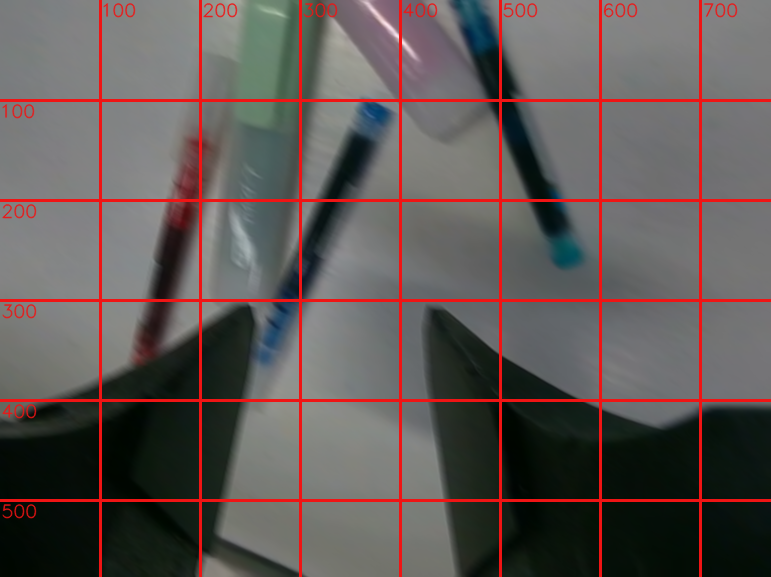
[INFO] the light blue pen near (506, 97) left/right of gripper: Right
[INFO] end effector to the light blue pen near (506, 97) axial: 0.060 metres
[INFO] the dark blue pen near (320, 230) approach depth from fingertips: 0.048 metres
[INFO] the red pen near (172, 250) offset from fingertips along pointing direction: 0.053 metres
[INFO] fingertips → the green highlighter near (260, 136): 0.072 metres
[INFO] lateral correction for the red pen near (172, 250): Left
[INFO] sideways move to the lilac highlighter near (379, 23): 0.012 metres to the right
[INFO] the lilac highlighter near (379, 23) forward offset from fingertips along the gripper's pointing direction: 0.075 metres
